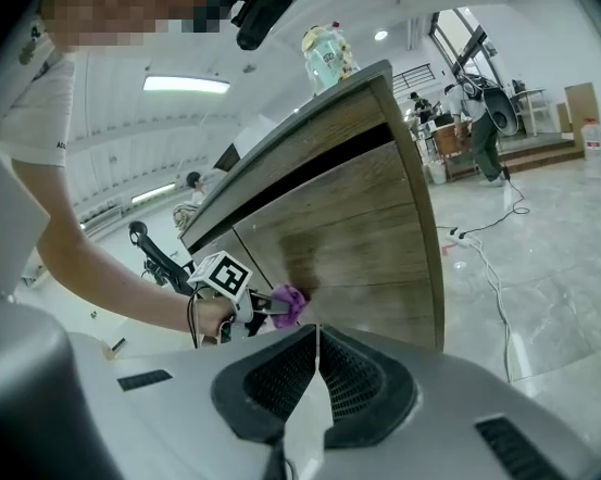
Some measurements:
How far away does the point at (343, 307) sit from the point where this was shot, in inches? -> 13in
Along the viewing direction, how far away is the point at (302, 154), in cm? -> 22cm
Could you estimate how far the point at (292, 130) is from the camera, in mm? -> 206mm
